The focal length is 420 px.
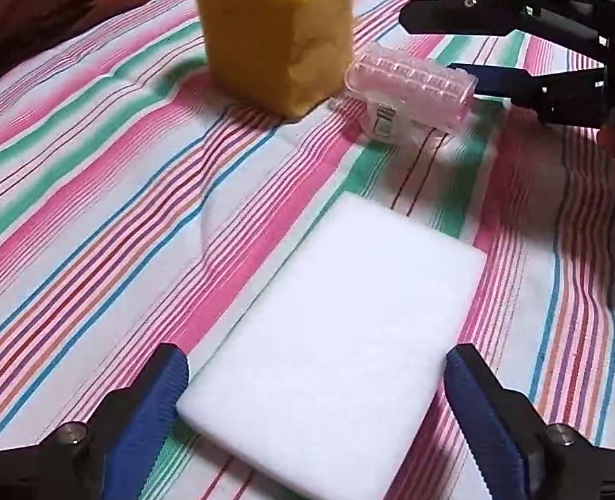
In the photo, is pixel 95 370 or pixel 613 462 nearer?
pixel 613 462

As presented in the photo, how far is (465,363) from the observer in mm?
101

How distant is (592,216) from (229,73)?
8.10 inches

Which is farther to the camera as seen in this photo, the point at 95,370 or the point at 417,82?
the point at 417,82

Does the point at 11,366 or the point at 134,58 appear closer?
the point at 11,366

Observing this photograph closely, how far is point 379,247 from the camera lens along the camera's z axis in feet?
0.445

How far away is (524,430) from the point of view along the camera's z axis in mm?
74

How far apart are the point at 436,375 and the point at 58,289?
0.139 metres

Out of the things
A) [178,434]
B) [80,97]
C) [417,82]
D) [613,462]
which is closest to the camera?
[613,462]

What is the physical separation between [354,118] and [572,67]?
0.752ft

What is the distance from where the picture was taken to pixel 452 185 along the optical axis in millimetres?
182

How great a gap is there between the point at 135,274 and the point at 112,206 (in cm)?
4.1

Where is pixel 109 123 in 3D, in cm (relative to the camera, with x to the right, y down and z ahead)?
(-11.0, -6.9, 20.7)

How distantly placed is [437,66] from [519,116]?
0.070 metres

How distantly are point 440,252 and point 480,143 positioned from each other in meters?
0.100

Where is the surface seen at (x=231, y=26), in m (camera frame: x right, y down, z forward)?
(-0.039, -0.113, 0.190)

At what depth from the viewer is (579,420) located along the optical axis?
0.370 ft

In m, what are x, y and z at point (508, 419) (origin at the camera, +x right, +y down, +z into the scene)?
(0.043, 0.037, 0.078)

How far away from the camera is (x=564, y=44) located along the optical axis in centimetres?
14.0

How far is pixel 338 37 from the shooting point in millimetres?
195

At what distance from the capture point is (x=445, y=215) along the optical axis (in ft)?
0.563

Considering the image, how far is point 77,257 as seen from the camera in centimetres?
15.4

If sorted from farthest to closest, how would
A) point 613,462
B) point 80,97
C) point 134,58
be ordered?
1. point 134,58
2. point 80,97
3. point 613,462
